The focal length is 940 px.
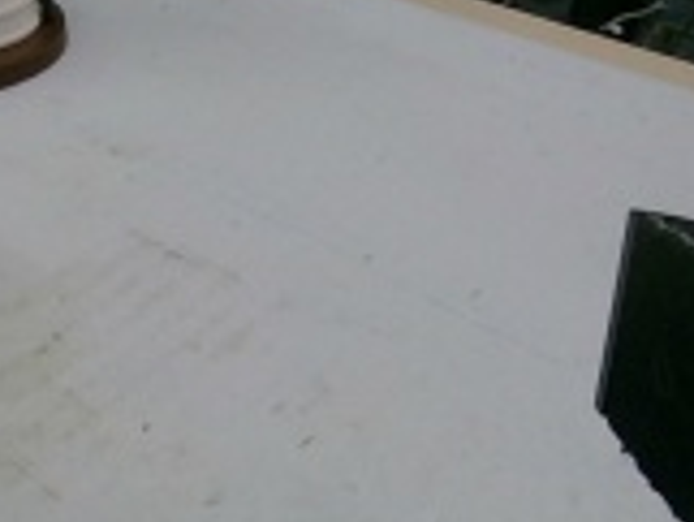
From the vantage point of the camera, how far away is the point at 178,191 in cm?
35.0

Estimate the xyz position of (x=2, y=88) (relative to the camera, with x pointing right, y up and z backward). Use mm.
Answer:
(-154, 78, -407)

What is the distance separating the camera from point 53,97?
405 millimetres

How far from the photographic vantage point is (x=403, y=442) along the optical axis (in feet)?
0.849

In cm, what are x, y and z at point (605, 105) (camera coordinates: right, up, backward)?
(10.8, 6.6, -42.9)

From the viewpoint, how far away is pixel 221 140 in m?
0.384

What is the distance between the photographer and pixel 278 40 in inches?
18.27

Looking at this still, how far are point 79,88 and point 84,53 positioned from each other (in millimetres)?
35

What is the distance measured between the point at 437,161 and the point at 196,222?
0.335 feet

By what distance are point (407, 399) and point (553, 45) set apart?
0.261 m

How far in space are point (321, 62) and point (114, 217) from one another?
0.156 metres

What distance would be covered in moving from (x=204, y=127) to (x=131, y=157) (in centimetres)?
3.8

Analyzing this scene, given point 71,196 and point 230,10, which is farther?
point 230,10

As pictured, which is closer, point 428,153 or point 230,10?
point 428,153

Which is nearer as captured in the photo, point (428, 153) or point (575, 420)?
point (575, 420)

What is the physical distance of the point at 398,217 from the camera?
13.64 inches

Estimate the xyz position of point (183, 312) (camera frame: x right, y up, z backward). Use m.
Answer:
(-0.052, -0.016, -0.293)

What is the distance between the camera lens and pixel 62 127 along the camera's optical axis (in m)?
0.384

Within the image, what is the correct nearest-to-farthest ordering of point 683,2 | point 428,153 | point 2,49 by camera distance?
1. point 428,153
2. point 2,49
3. point 683,2

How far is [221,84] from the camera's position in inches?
16.71

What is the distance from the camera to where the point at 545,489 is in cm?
25.0

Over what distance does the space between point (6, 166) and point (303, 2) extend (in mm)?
209

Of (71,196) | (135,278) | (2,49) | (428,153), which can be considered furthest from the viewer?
(2,49)
